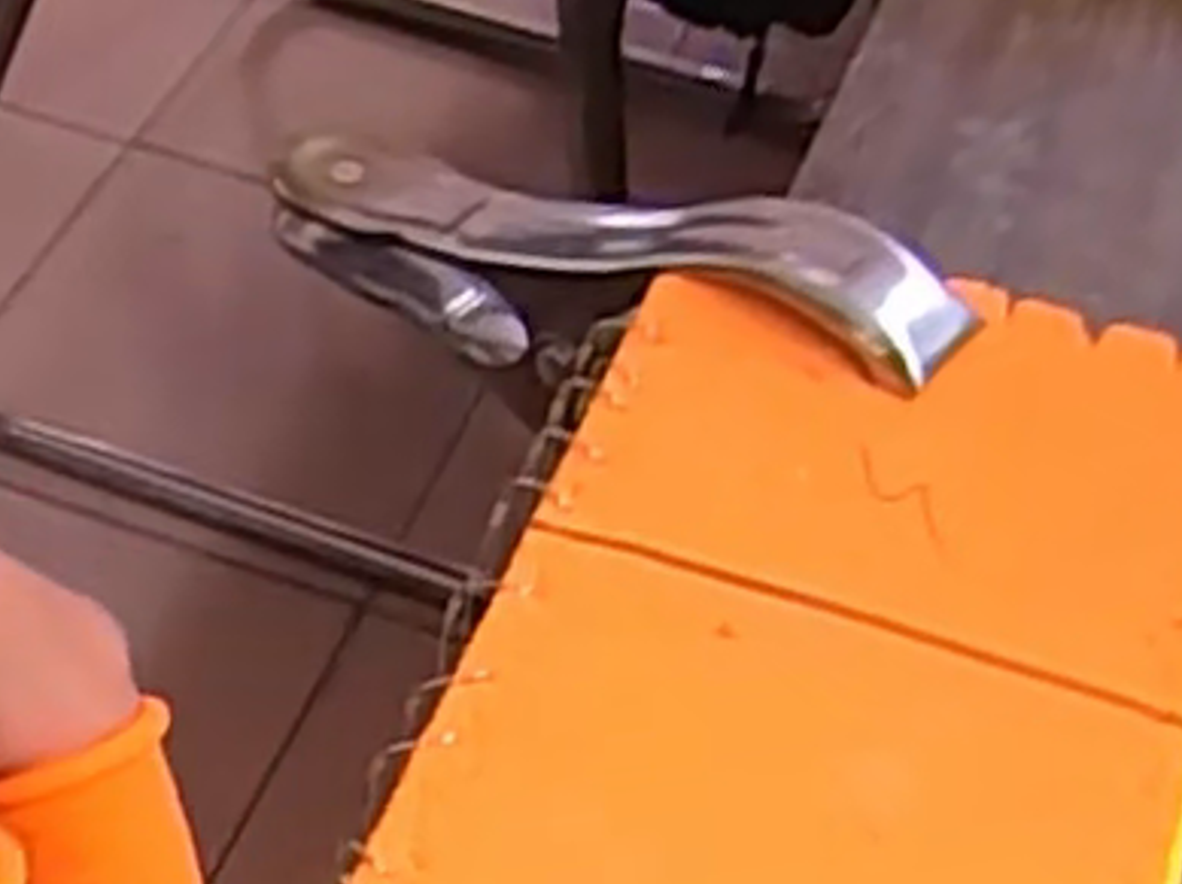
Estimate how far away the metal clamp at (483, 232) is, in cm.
29.7
